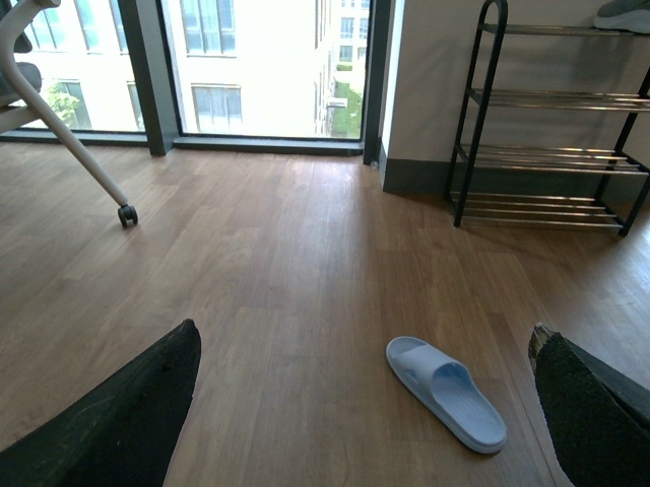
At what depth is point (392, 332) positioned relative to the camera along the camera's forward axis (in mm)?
792

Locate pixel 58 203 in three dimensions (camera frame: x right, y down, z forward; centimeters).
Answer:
(-86.4, -14.8, 130.4)

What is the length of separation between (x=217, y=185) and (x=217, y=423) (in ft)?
3.147

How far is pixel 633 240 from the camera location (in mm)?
1095

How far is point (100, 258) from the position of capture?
1024mm

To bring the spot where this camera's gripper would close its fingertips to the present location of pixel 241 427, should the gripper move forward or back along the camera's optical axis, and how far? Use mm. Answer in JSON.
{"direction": "forward", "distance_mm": 522}

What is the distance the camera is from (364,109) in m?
1.742

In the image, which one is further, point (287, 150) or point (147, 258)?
point (287, 150)

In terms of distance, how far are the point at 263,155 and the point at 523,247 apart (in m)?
1.066

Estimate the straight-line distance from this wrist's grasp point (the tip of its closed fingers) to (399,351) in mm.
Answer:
666

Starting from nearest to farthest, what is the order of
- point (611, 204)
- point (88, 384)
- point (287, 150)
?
point (88, 384)
point (611, 204)
point (287, 150)

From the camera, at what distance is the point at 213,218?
3.952 feet

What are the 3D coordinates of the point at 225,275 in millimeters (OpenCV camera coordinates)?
(-231, 62, 952)

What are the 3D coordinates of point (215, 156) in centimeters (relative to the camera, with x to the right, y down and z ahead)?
(-44.9, -38.2, 167.5)

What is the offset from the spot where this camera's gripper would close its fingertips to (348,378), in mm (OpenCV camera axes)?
(34, 204, 600)

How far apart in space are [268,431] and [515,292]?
0.612 meters

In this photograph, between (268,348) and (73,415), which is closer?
(73,415)

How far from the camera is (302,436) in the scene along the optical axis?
61.2cm

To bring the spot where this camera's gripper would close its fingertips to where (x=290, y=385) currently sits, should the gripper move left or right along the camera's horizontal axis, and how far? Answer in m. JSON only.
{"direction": "left", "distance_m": 0.066}

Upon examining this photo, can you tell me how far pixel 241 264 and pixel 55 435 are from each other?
943mm

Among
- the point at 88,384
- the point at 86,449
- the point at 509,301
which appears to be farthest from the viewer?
the point at 509,301

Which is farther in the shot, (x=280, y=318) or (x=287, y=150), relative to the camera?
(x=287, y=150)

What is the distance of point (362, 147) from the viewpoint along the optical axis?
1.724m

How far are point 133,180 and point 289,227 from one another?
70.3 cm

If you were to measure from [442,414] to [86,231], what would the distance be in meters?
1.045

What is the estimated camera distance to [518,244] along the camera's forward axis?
42.69 inches

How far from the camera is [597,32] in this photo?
92.9 cm
